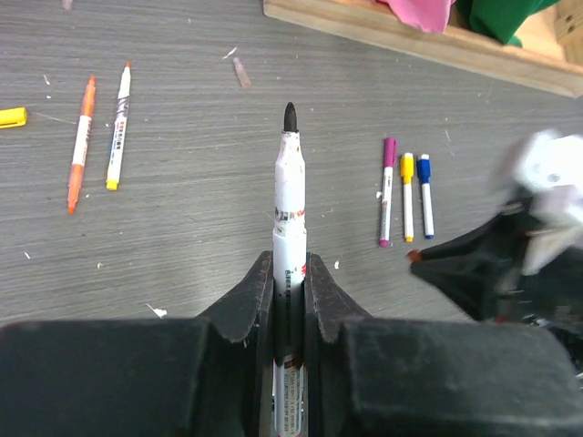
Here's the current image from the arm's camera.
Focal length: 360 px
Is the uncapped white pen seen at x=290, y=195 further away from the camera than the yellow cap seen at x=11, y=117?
no

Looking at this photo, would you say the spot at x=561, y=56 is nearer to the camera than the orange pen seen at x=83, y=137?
no

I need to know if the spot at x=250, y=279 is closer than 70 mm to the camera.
no

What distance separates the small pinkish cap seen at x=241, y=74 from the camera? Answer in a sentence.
That's 403 mm.

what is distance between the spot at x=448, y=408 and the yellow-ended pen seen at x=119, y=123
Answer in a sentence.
That's roughly 374 mm.

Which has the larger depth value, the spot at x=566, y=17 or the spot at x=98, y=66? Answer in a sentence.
The spot at x=566, y=17 is farther.

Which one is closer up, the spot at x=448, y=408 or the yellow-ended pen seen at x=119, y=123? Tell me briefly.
the spot at x=448, y=408

